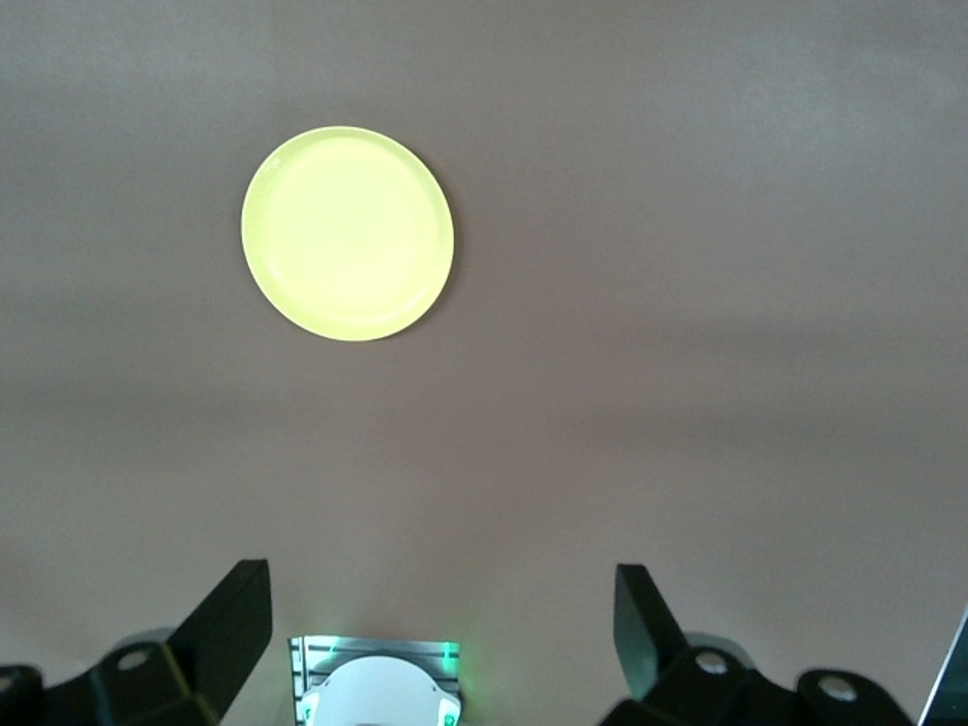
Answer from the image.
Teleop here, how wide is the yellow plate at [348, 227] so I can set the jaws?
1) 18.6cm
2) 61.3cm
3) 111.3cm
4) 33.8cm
1
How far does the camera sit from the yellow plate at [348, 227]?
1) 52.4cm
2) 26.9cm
1
